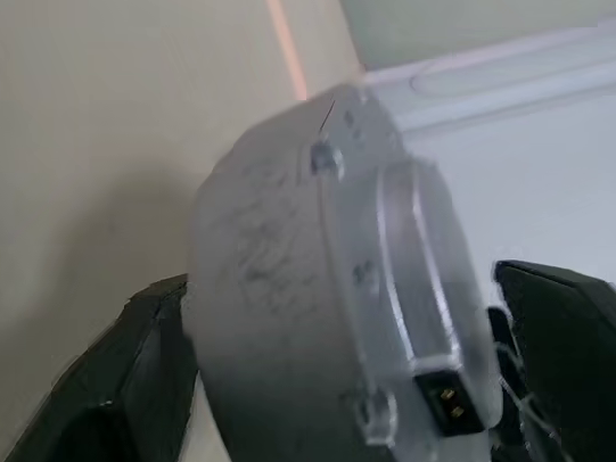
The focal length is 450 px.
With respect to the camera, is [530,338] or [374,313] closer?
[374,313]

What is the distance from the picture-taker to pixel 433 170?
9.8cm

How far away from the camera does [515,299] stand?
0.099 metres

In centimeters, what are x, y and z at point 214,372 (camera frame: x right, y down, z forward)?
(-1.4, 2.1, 6.7)

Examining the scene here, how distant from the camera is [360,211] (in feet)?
0.223

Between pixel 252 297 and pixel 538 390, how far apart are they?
0.208 feet

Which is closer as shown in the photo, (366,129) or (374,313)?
(374,313)

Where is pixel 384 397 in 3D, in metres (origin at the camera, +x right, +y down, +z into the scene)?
(0.010, 0.023, 0.061)

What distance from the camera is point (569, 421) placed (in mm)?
79

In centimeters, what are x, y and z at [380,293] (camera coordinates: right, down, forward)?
(1.0, 0.9, 6.5)

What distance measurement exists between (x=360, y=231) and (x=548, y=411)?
0.183 ft

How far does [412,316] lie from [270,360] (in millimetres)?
22

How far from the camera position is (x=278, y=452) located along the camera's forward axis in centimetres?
6.7

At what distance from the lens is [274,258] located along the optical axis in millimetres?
66

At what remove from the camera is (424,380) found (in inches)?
2.70

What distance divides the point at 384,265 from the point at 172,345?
4.1 cm

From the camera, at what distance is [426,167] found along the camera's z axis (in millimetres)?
89

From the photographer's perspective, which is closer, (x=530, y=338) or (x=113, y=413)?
(x=113, y=413)

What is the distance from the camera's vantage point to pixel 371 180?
75 millimetres

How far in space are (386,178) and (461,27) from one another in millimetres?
873

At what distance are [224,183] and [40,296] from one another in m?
0.049
